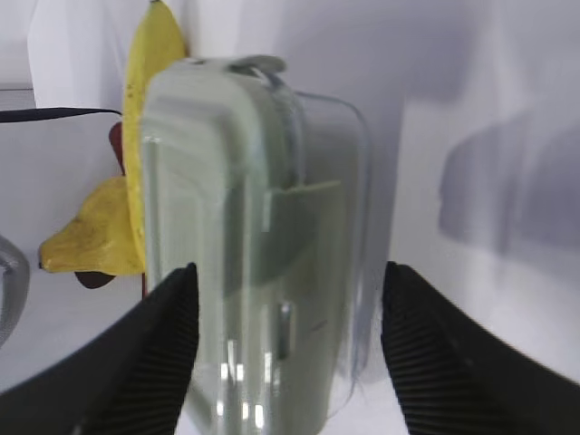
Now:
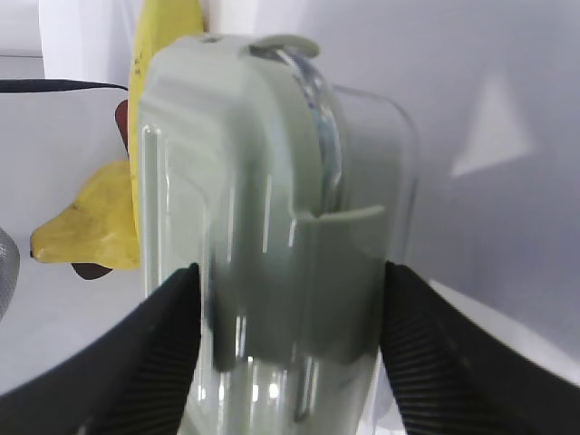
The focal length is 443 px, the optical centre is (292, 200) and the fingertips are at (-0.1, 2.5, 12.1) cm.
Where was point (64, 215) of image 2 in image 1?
[68, 228]
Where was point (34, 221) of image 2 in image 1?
[40, 237]
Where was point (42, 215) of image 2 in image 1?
[47, 231]
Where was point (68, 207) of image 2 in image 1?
[71, 221]
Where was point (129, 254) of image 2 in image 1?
[128, 259]
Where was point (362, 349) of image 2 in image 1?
[328, 291]
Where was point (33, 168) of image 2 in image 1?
[36, 189]
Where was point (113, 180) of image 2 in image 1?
[111, 194]
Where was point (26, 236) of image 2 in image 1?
[34, 250]
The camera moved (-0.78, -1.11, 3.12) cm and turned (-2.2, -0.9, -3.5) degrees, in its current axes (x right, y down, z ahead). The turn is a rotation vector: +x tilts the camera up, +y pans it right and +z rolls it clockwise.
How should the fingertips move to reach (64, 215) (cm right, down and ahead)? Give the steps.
Same point in image 1: (68, 228)
Lens distortion: small
Corrected for the turn = (68, 228) rotated by (2.2, 0.9, 3.5) degrees = (76, 197)
Disparity in y = 197 - 215 = -18 px
Pixels from centre = 197 - 200 = -3 px
Depth = (focal length * move down - pixels from centre * move ahead) / disparity = (443 * (-1.11) - (-3) * 3.12) / (-18) = (-491.73 - (-9.36)) / (-18) = -482.37 / (-18) = 26.8 cm
Right of the camera: about -13.6 cm
Down from the camera: about 0.9 cm
From the fingertips = (right, down, depth) - fingertips = (-13.6, 0.9, 26.8) - (-0.1, 2.5, 12.1) = (-13.5, -1.6, 14.7) cm
Would the fingertips close on that exact spot? no
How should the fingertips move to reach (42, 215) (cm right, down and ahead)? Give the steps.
Same point in image 1: (47, 231)
Lens distortion: small
Corrected for the turn = (47, 231) rotated by (2.2, 0.9, 3.5) degrees = (55, 199)
Disparity in y = 199 - 215 = -16 px
Pixels from centre = 199 - 200 = -1 px
Depth = (focal length * move down - pixels from centre * move ahead) / disparity = (443 * (-1.11) - (-1) * 3.12) / (-16) = (-491.73 - (-3.12)) / (-16) = -488.61 / (-16) = 30.5 cm
Right of the camera: about -17.0 cm
Down from the camera: about 1.0 cm
From the fingertips = (right, down, depth) - fingertips = (-17.0, 1.0, 30.5) - (-0.1, 2.5, 12.1) = (-16.9, -1.5, 18.4) cm
Would the fingertips close on that exact spot? no
